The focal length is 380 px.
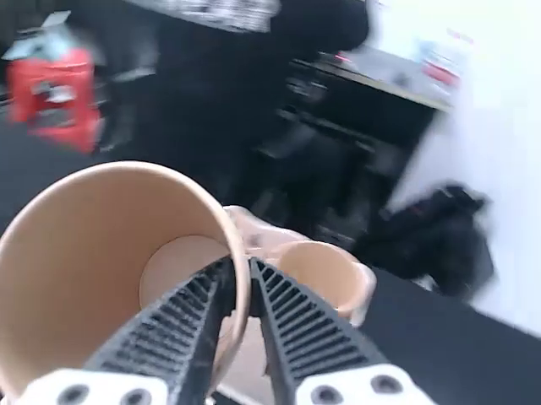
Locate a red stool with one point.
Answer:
(55, 93)

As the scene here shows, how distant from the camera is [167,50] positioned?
0.825 metres

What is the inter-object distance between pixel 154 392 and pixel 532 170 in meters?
1.143

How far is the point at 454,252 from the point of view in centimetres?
100.3

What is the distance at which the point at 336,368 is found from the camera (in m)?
0.085

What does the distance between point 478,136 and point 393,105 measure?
0.267m

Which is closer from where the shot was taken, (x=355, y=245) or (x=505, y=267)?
(x=505, y=267)

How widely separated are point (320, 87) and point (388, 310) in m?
0.826

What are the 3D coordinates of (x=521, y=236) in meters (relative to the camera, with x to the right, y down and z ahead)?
(0.604, 0.092, 0.908)

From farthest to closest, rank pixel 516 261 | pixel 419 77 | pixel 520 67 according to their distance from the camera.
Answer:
1. pixel 419 77
2. pixel 520 67
3. pixel 516 261

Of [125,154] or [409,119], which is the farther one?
[409,119]

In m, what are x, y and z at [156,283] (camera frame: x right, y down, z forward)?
(-0.053, 0.041, 0.187)

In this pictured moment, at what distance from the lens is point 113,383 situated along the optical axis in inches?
2.92

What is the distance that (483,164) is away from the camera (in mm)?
1150

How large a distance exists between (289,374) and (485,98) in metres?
1.283

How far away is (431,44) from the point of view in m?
1.243

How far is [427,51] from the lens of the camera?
1261mm

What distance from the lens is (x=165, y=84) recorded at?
2.812 ft

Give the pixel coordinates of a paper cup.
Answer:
(110,253)
